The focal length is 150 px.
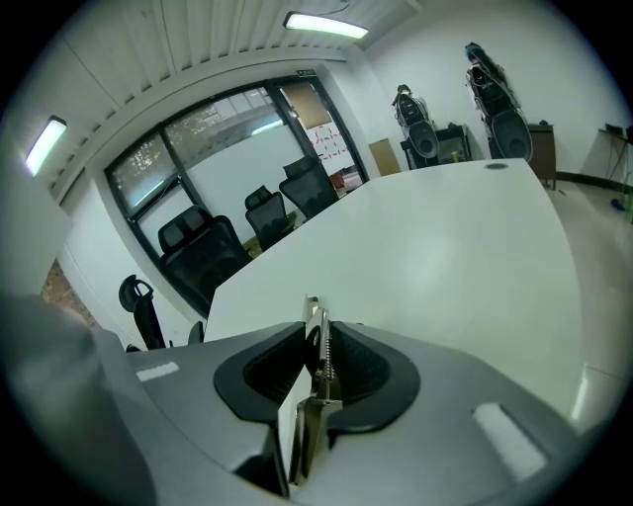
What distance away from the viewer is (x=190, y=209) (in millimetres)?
690

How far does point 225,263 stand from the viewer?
0.78 meters

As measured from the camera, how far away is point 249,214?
1543mm

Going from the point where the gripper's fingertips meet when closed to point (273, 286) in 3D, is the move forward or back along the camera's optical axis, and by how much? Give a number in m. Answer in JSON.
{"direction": "forward", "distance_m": 0.150}

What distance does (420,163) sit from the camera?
165.2 cm

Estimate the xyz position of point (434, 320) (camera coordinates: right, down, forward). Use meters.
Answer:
(0.093, 0.057, 0.093)

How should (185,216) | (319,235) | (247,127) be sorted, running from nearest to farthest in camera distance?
1. (319,235)
2. (185,216)
3. (247,127)

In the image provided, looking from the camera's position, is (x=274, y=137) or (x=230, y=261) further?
(x=274, y=137)

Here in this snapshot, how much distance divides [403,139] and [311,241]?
3002 millimetres

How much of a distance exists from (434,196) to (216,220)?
39.42 inches

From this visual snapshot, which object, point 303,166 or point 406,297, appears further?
point 303,166

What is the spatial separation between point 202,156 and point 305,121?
148.0 centimetres

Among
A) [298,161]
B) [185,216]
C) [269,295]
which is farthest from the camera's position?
[298,161]

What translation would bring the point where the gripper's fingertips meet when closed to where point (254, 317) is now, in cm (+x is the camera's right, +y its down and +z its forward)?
(-8.8, 5.2, 9.7)

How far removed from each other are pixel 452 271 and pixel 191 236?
3.447ft

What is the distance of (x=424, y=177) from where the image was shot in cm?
35.4

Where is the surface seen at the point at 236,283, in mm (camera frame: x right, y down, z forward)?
(-205, 87, 345)

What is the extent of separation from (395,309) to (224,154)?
84.91 inches

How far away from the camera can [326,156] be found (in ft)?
6.73

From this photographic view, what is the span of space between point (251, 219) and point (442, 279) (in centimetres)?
171.3

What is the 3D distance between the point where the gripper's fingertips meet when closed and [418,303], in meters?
0.10

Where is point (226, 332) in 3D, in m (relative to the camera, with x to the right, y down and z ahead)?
(-0.148, 0.137, 0.201)

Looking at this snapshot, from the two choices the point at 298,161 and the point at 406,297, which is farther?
the point at 298,161

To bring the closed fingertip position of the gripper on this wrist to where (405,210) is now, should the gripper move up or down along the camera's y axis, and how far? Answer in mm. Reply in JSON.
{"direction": "up", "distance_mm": 126}

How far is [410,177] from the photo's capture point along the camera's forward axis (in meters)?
0.41

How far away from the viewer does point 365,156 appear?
220.0 cm

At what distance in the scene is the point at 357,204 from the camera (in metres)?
0.42
